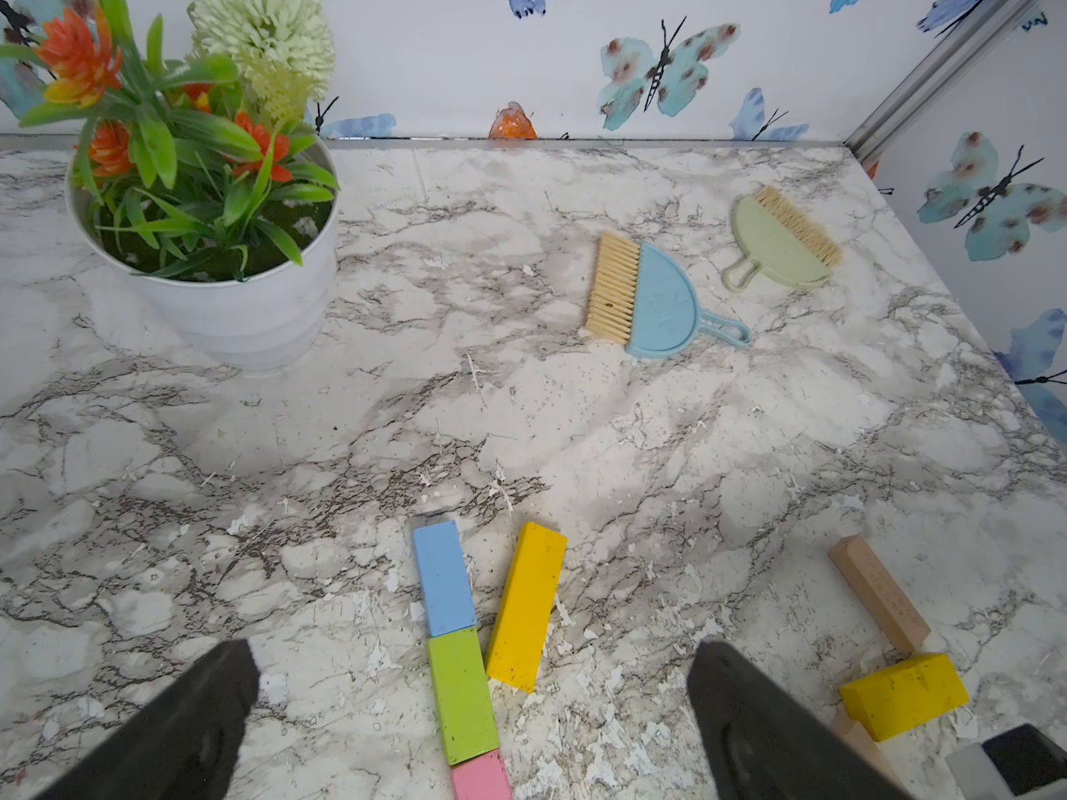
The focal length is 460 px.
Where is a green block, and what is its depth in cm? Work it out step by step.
Pixel: (464, 705)
Endpoints: (437, 701), (488, 691)
Size in pixels = √((488 - 437)² + (701 - 691)²) = 52 px
Actual size ≈ 2.9 cm
Distance from the camera = focal length × actual size / size in pixels = 460 × 2.9 / 52 = 25.7 cm
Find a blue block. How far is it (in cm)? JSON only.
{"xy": [446, 587], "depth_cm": 27.8}
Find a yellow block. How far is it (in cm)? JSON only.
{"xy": [916, 691], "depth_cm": 31.3}
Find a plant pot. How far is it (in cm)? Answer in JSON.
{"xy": [252, 321], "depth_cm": 24.8}
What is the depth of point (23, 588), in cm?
24.8
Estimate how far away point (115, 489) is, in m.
0.276
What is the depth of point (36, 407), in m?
0.285
